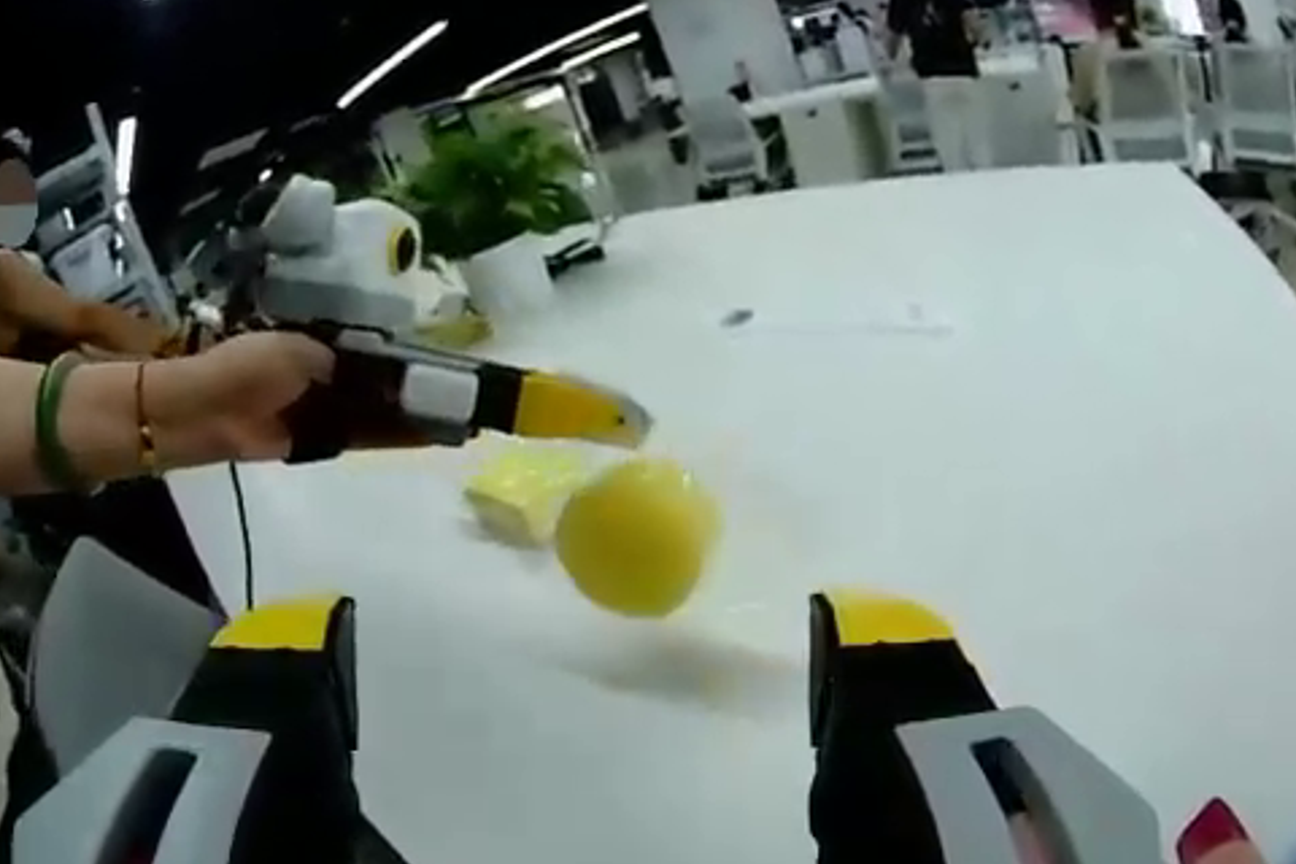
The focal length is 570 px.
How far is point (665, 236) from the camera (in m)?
1.10
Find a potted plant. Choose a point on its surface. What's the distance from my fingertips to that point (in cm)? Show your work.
Where the fingertips would meet: at (626, 585), depth: about 12.8 cm
Potted plant: at (487, 193), depth: about 86.6 cm
Forward = object depth - fingertip depth = 86.6 - 12.8 = 73.8 cm
Right of the fingertips: about -15.5 cm
Down from the fingertips: about -30.5 cm
Straight-line distance = sqrt(forward^2 + right^2 + down^2) = sqrt(73.8^2 + (-15.5)^2 + (-30.5)^2) = 81.3 cm
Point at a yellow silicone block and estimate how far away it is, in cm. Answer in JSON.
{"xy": [517, 495], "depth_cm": 41.3}
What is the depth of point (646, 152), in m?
4.86
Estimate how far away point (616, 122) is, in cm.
513.7
